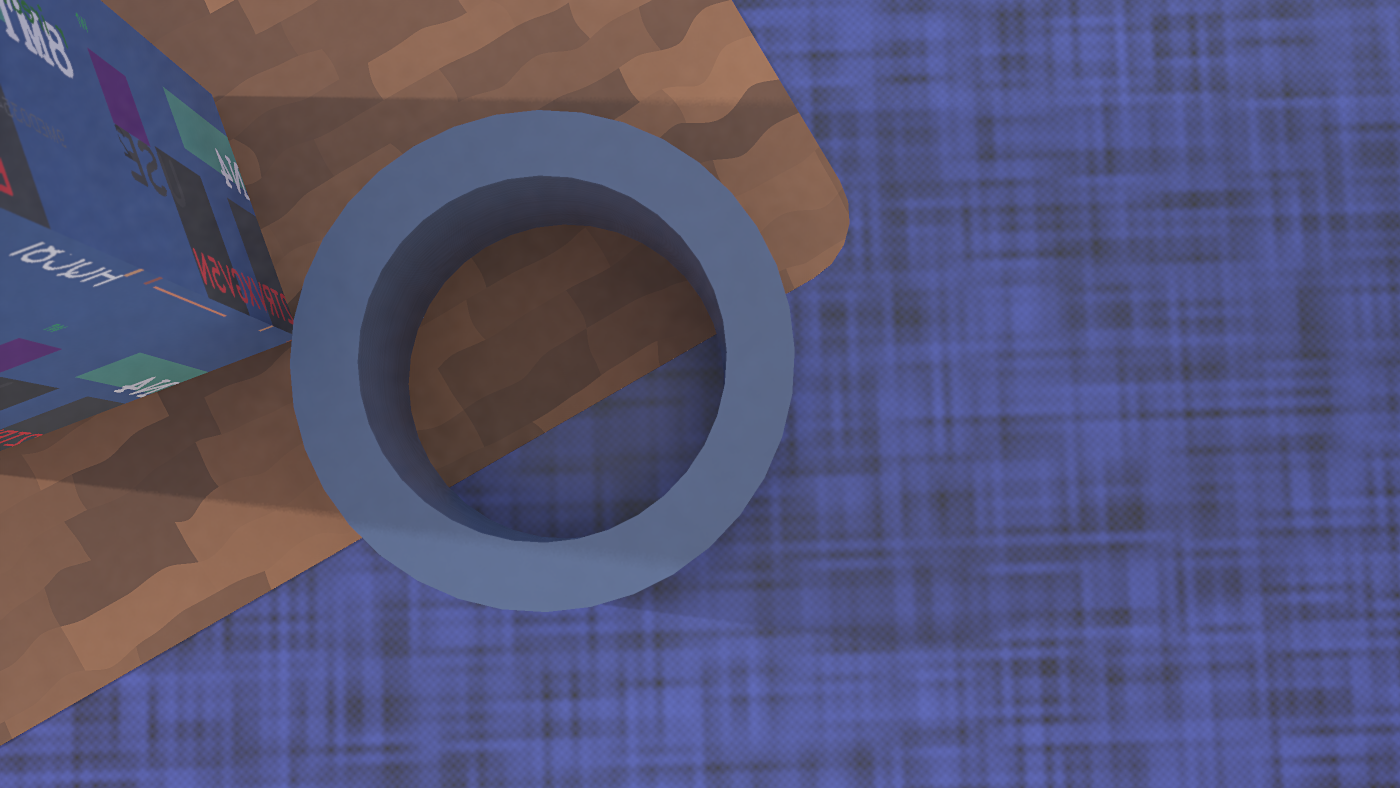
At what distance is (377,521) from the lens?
0.277 m

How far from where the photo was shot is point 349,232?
0.282m

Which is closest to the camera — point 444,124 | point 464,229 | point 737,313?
point 737,313

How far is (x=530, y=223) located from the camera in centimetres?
32.5

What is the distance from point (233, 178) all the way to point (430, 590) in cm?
10.9

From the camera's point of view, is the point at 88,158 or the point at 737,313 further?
the point at 737,313

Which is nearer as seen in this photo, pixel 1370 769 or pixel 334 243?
pixel 334 243

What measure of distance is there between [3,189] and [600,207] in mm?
137

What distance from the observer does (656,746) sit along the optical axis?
320 mm

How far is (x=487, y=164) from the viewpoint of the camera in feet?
0.929

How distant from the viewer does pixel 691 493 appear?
277 millimetres

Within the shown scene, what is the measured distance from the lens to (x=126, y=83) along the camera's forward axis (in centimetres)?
26.8

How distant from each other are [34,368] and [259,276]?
5.7 centimetres

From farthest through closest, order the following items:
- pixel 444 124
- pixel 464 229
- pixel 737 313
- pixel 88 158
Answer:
pixel 444 124
pixel 464 229
pixel 737 313
pixel 88 158

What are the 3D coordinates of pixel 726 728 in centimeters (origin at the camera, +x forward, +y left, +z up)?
(32.1, -0.6, -7.9)

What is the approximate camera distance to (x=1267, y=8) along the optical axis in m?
0.335

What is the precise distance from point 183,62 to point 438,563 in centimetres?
15.0

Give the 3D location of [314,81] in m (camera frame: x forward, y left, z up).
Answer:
(0.334, 0.095, 0.077)

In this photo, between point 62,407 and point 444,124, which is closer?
point 62,407

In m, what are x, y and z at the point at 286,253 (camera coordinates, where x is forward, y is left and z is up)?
(0.331, 0.101, 0.034)

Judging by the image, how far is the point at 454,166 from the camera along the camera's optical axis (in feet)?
0.929

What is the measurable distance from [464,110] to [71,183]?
0.418ft

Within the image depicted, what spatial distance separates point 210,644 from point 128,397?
0.062 meters
